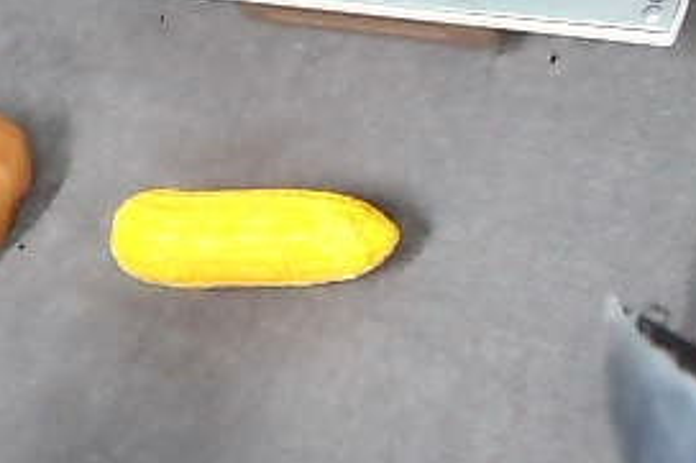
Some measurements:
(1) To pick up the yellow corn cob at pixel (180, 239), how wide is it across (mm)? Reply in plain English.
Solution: The yellow corn cob at pixel (180, 239) is approximately 40 mm in width.
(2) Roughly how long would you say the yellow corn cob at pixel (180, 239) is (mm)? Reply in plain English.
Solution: From one end to the other, the yellow corn cob at pixel (180, 239) is roughly 128 mm.
